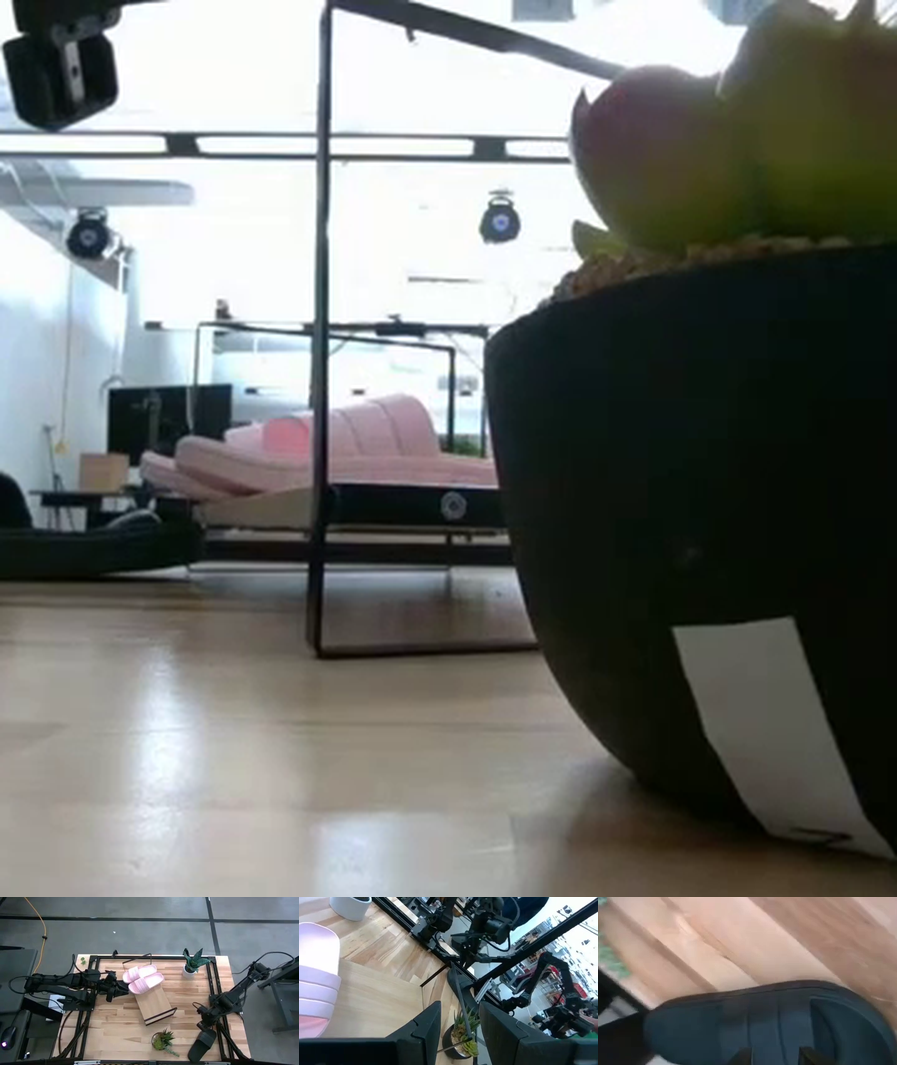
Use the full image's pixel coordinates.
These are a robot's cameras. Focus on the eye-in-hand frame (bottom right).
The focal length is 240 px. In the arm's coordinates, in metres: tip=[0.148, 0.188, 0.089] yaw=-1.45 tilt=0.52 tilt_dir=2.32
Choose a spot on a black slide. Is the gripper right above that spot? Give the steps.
Black slide: pixel (766, 1033)
Going straight down, the gripper lands at: (829, 962)
Error right in the image ≈ -0.028 m
Error up in the image ≈ -0.040 m
Image right, in the arm's axes = (cos(yaw), sin(yaw)) = (cos(-1.45), sin(-1.45)) = (0.121, -0.993)
Image up, in the arm's axes = (-sin(yaw), cos(yaw)) = (0.993, 0.121)
Move = error right × image right + error up × image up = -0.028 × (0.121, -0.993) + (-0.040) × (0.993, 0.121) = (-0.043, 0.023) m
Target = tip + move = (0.148, 0.188) + (-0.043, 0.023) = (0.105, 0.211) m
Distance to move = √((-0.043)² + 0.023²) = 0.049 m
Lined up (within 0.02 m)? 0.049 ≥ 0.02, so no
